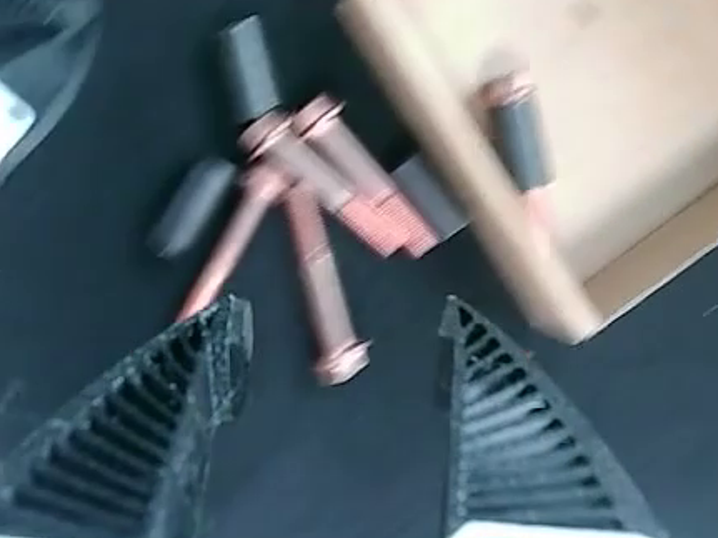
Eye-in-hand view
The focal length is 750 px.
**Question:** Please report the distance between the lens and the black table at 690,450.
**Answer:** 33.7 centimeters

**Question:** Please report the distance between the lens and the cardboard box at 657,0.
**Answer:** 31.4 centimeters

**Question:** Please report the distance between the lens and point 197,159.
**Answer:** 28.6 centimeters

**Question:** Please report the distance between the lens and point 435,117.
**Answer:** 26.8 centimeters

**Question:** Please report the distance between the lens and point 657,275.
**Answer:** 29.2 centimeters

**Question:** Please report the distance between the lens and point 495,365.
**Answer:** 11.2 centimeters

